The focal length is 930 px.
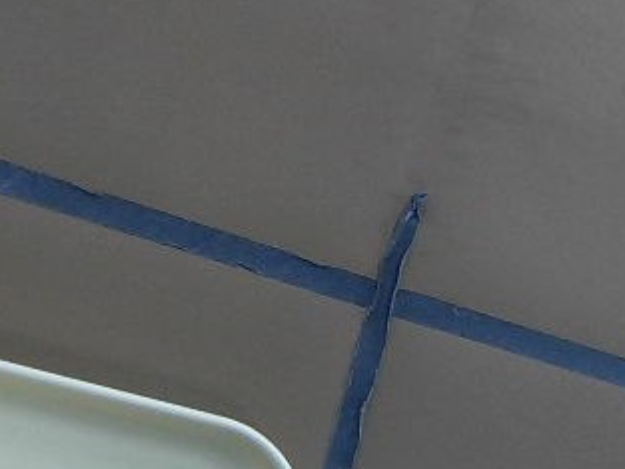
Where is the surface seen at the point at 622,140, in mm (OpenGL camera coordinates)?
(117, 35, -343)

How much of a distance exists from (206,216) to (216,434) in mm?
68

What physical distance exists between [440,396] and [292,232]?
2.94 inches

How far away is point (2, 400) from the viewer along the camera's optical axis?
28.5 cm

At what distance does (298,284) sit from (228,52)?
82 millimetres

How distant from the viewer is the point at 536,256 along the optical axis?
329mm

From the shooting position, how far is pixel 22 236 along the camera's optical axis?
29.4 centimetres

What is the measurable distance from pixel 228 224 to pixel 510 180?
10.3 centimetres

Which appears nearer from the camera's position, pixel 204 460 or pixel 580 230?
pixel 204 460

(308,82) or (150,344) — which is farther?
(308,82)

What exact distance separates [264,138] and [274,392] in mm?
83

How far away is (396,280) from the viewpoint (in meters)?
0.317

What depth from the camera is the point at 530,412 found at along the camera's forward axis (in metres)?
0.322

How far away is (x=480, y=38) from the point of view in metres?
0.335

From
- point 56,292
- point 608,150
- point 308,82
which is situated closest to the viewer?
point 56,292

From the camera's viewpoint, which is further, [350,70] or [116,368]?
[350,70]

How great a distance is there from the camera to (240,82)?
0.314 meters

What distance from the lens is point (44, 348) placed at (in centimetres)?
29.1

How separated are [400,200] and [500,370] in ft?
0.224

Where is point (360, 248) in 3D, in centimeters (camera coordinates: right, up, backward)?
(1.6, -0.5, -31.6)

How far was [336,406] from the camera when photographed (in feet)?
1.010

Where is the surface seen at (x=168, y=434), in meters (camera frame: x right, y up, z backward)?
(-0.043, -0.060, -0.292)

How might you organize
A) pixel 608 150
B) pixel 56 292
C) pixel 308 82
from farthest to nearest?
pixel 608 150, pixel 308 82, pixel 56 292
